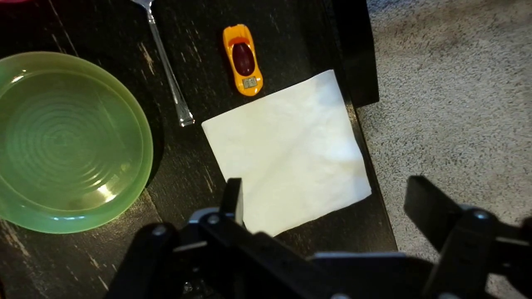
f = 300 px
Prompt: Does the small orange-yellow toy car need to move down or up in the image so that it reaches the green plate @ (62,141)?
Response: Down

Prompt: How must the metal utensil @ (166,66) translate in the camera frame (left/right, up/down, forward/back) to arrive where the small orange-yellow toy car @ (248,73) is? Round it.
Response: Right by 3 inches, then down by 0 inches, then forward by 0 inches

Prompt: which direction does the green plate @ (62,141) need to be dragged to reach the white napkin @ (291,157), right or left?
Response: Right

Prompt: vertically in the picture, does the white napkin @ (291,157) go down or up to reach the small orange-yellow toy car?
Response: Up

Prompt: Can you confirm whether the small orange-yellow toy car is wider than 2 inches?
Response: No

